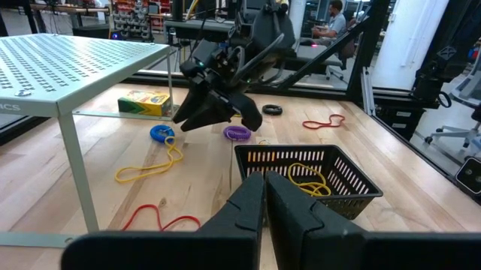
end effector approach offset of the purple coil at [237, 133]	36.2 centimetres
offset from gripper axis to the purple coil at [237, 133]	2.1 centimetres left and 10.2 centimetres down
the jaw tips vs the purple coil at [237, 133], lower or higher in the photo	lower
